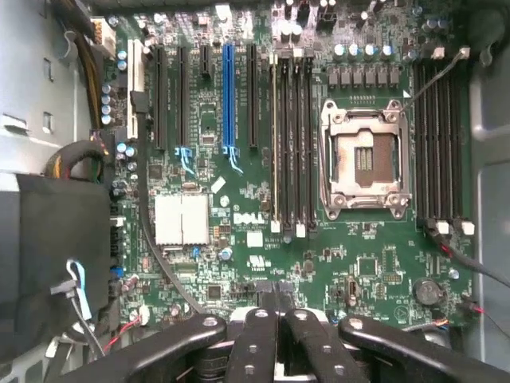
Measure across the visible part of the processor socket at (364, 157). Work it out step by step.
Actual size ≈ 8.4 cm
Edge pixels: (364, 109), (364, 207)
Size in the image = 207 - 109 = 98 px
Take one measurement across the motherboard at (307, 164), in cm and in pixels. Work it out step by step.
Actual size ≈ 31.0 cm
Edge pixels: (116, 171), (469, 159)
Size in the image = sqrt((469 - 116)^2 + (171 - 159)^2) = 353 px
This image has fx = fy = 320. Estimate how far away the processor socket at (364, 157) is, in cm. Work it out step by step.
Distance = focal length * actual size / size in the image = 320 * 8.4 / 98 = 27.4 cm
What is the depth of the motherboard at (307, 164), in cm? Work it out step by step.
Distance = focal length * actual size / size in the image = 320 * 31.0 / 353 = 28.1 cm
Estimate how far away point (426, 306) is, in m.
0.266
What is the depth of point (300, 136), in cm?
27.3
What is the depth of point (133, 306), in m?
0.277
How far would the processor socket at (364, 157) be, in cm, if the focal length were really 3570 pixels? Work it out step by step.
Distance = focal length * actual size / size in the image = 3570 * 8.4 / 98 = 306.0 cm
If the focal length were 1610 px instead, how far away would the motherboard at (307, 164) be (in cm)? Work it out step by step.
Distance = focal length * actual size / size in the image = 1610 * 31.0 / 353 = 141.4 cm
